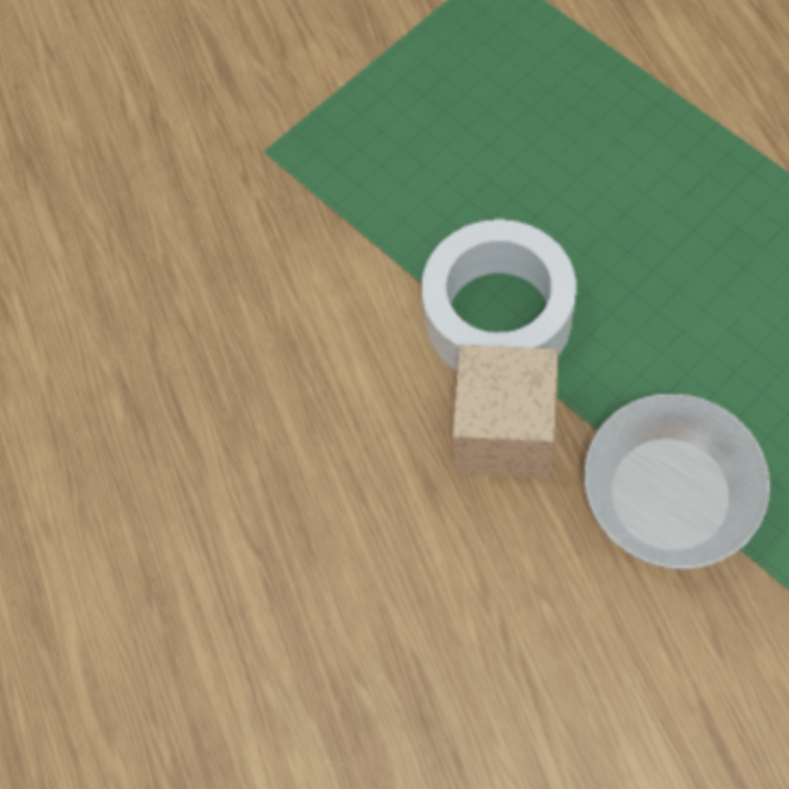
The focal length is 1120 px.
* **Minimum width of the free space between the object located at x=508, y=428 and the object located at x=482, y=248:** 0.005 meters
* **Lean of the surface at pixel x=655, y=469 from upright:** 90 deg
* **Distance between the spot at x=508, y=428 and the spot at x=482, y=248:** 0.160 meters
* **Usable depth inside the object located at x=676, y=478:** 0.032 meters
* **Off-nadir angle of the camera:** 24 deg
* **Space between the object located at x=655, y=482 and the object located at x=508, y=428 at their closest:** 0.023 meters
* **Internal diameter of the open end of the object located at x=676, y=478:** 0.120 meters
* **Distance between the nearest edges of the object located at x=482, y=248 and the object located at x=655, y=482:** 0.070 meters
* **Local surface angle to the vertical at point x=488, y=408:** 90 deg
